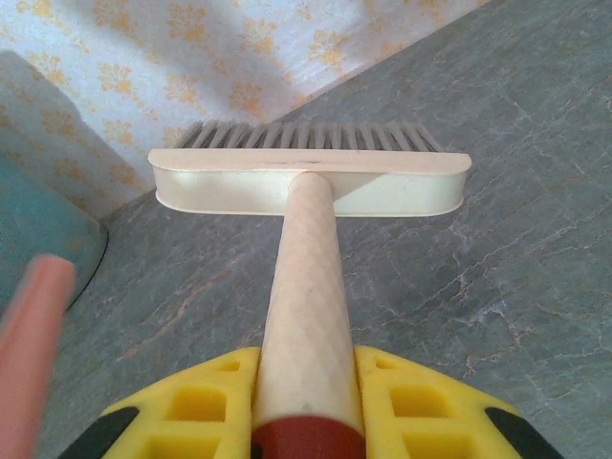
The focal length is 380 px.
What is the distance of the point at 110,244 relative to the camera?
61.3 cm

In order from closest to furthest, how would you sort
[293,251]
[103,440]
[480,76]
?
[103,440] → [293,251] → [480,76]

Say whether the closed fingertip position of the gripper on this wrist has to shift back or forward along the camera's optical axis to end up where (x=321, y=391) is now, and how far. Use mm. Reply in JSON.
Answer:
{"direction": "back", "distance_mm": 21}

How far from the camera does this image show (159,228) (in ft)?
1.813

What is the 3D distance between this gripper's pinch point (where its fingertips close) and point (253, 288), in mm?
282

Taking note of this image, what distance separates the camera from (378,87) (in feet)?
1.492

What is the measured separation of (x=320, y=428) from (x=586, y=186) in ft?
0.882

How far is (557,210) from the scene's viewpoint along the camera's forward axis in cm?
25.2

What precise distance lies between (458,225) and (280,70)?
369mm

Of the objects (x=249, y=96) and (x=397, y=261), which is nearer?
(x=397, y=261)

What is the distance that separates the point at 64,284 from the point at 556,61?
1.317 feet

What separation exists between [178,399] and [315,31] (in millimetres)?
518

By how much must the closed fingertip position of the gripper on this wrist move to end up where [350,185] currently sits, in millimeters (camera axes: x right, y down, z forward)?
(18, -54, 78)

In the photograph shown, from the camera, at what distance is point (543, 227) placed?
0.250 meters

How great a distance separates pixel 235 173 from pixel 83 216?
1.834 feet

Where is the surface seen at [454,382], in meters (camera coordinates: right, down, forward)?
(0.029, 0.032, 0.075)

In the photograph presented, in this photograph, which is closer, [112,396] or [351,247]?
[351,247]

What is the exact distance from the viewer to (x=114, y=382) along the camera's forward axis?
0.401 m

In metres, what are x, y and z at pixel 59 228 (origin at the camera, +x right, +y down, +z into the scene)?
(-0.371, 0.003, 0.550)

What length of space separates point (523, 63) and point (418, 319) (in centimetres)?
26.6

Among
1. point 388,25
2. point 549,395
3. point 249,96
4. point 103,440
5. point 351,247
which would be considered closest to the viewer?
point 103,440

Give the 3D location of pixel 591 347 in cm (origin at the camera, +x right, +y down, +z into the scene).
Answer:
(15.2, 6.6, 20.0)

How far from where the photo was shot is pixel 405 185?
0.566 feet

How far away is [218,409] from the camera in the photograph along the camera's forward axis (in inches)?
2.79

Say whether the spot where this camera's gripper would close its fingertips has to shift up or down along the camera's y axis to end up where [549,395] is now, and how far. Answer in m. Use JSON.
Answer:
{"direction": "down", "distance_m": 0.055}

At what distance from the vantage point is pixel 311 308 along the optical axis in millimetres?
93

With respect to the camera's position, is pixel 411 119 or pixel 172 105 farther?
pixel 172 105
